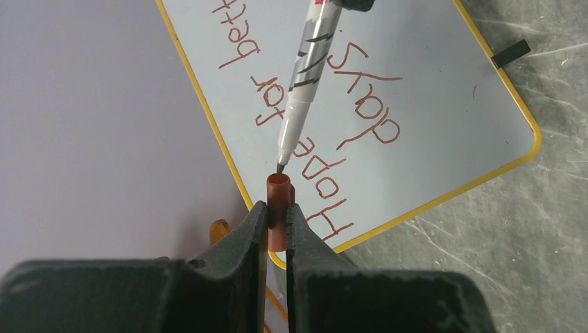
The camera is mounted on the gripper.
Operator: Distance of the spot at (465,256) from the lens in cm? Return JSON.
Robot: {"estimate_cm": 39.6}
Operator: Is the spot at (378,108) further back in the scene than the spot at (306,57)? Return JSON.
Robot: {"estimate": true}
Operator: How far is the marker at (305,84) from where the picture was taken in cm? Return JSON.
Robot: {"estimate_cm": 10.3}
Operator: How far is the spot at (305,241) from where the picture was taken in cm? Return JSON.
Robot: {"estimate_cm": 8.9}
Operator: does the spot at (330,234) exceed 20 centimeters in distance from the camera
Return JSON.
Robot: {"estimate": true}
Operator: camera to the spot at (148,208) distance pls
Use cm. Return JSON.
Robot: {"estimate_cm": 65.8}
